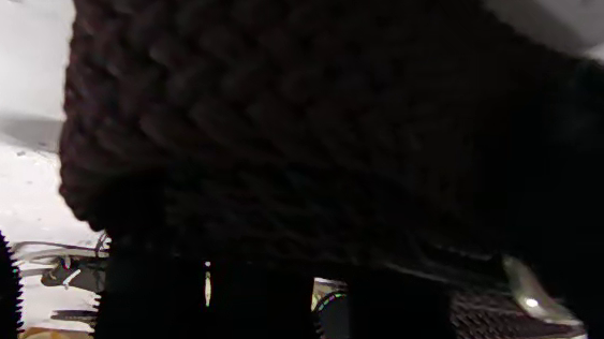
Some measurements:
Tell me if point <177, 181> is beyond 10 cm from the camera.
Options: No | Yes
No

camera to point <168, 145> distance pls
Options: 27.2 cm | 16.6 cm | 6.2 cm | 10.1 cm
6.2 cm

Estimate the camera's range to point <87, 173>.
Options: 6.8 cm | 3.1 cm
6.8 cm

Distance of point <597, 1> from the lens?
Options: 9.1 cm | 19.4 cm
9.1 cm

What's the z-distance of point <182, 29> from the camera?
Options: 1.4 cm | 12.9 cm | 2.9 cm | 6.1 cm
6.1 cm

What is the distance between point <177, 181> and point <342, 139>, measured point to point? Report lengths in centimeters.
2.0 cm

